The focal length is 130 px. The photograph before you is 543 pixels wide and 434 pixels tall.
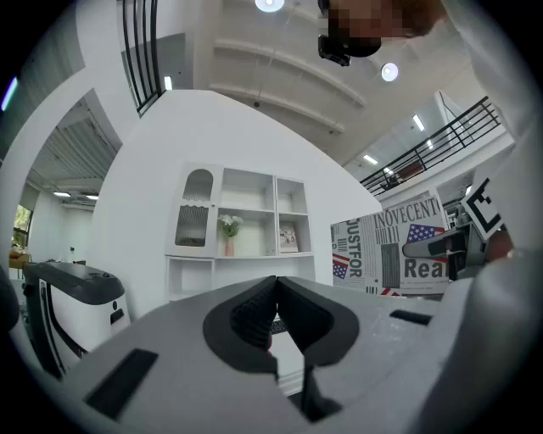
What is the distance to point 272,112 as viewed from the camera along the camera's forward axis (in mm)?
3938

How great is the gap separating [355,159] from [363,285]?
7023 mm

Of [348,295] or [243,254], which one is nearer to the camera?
[348,295]

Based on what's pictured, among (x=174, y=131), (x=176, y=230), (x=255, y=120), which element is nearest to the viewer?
(x=176, y=230)

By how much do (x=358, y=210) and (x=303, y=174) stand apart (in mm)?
979

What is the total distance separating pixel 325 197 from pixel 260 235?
0.908m

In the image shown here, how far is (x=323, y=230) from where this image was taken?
1.264 metres

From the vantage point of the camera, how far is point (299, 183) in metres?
1.091

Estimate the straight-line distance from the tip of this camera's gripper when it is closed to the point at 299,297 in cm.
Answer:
3.5

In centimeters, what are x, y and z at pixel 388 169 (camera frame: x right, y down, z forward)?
(492.5, -196.2, 425.5)

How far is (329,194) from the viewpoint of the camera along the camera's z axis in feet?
4.933

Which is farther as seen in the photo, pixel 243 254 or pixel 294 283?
pixel 243 254

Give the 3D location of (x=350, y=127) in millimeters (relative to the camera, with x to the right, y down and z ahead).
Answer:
(3570, -4078, 4714)

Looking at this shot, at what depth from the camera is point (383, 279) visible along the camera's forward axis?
0.184 meters

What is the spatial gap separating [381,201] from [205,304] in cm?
662.0

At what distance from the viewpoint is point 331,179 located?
5.351 feet

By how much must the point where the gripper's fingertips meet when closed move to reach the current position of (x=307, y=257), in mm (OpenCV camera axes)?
(261, 281, 863)

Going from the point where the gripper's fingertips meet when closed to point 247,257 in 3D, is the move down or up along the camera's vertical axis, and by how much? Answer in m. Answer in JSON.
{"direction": "down", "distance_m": 0.206}

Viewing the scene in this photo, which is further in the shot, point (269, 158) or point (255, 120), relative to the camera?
point (255, 120)

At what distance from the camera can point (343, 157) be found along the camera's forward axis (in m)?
5.297

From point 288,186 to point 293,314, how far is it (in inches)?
43.19

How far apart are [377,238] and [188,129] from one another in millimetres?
1784

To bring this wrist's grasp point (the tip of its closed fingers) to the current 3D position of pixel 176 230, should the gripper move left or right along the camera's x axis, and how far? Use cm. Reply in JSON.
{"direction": "left", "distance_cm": 57.3}

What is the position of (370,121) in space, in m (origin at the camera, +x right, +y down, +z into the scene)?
(4.248, -4.136, 4.067)

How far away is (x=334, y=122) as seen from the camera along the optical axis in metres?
4.657

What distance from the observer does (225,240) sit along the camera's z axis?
923 mm

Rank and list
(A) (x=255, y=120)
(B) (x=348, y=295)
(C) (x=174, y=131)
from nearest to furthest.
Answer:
1. (B) (x=348, y=295)
2. (C) (x=174, y=131)
3. (A) (x=255, y=120)
